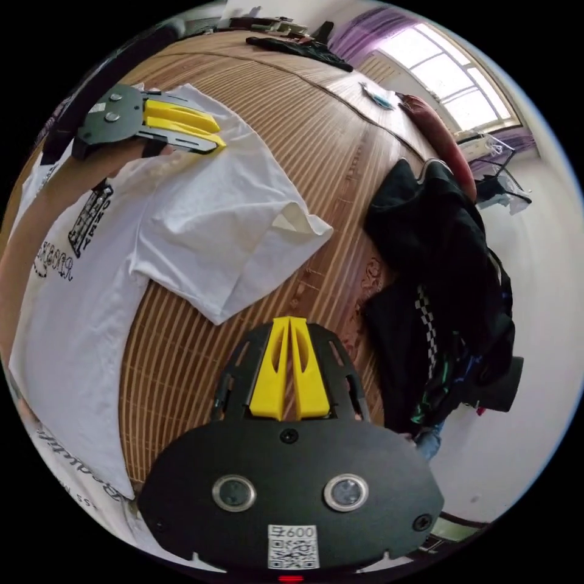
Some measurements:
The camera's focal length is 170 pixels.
what is distance of the spot at (x=270, y=414) to the camera
=> Measured from the camera, the spot at (x=270, y=414) is 57 millimetres away.
Can you tell how far the spot at (x=252, y=439) is from the camera?
=> The camera sees the spot at (x=252, y=439) at a depth of 42 millimetres.
how far is it the spot at (x=244, y=404) to the spot at (x=229, y=437)
=> Taking depth into account, the spot at (x=244, y=404) and the spot at (x=229, y=437) are 17 millimetres apart.
If I'm looking through this camera, how far away is the spot at (x=262, y=403)?
=> The z-distance from the camera to the spot at (x=262, y=403) is 60 millimetres.
The spot at (x=244, y=404) — depth?
=> The range from the camera to the spot at (x=244, y=404) is 59 millimetres.
How far into the scene is the spot at (x=350, y=430), counting from the camera?
=> In this image, the depth of the spot at (x=350, y=430) is roughly 44 millimetres.
